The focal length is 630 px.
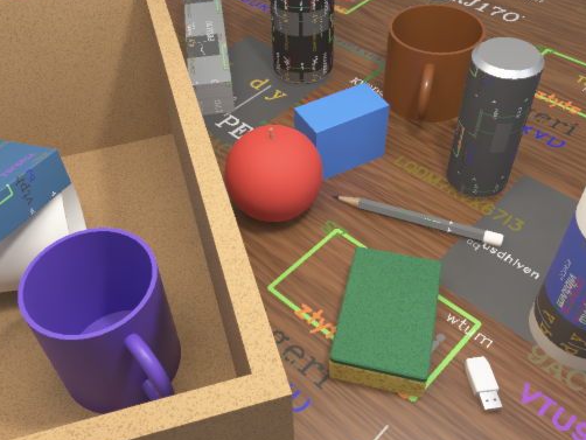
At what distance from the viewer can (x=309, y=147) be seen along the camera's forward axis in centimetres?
51.6

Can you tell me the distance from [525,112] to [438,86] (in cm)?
12.4

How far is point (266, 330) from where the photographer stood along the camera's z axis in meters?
0.28

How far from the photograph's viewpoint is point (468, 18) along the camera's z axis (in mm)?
625

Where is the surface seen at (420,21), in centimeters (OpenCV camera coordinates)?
(13.1, -20.4, 64.8)

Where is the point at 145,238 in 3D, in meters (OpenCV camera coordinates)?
(-0.127, 0.016, 0.536)

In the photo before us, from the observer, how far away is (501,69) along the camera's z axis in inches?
18.33

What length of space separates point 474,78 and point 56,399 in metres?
0.39

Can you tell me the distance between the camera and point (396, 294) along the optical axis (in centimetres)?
46.2

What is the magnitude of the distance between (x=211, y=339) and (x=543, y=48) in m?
0.51

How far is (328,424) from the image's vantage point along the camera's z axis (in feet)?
1.40

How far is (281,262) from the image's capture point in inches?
20.47

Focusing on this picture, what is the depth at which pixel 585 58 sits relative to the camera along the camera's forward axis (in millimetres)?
701

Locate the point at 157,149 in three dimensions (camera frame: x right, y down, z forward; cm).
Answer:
(-13.4, -6.9, 61.3)

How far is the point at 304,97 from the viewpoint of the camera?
2.193 ft
